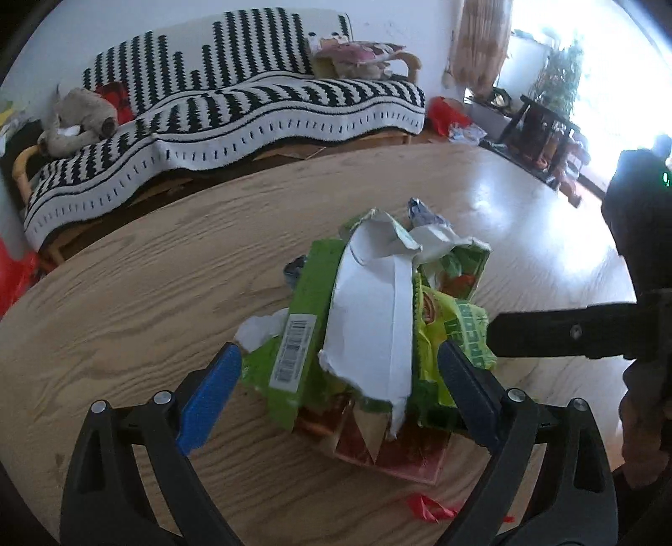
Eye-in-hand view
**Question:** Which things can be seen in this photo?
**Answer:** Gripper, packaging, table, sofa, blanket, curtain, plant

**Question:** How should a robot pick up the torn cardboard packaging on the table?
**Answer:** Grip gently and lift slowly

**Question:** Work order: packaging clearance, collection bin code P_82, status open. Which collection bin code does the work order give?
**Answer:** The work order gives the collection bin code P_82.

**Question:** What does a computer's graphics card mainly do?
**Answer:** It processes and renders the images shown on the screen.

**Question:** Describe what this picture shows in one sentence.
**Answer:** A gripper with two dark fingers reaches toward a pile of crumpled packaging on a wooden table, with a blanket-covered sofa behind it.

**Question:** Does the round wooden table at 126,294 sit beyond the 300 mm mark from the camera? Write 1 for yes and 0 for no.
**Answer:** 0

